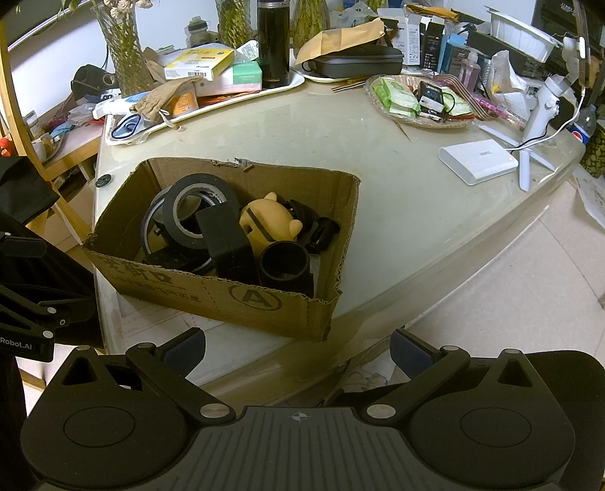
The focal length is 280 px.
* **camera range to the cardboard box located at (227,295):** 197 mm.
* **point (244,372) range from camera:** 233 mm.
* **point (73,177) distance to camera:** 725 mm.
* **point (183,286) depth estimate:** 203 mm.
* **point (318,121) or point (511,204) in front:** Point (511,204).
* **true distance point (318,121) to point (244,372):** 411 mm.
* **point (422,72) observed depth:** 600 mm.
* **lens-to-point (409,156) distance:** 396 mm.
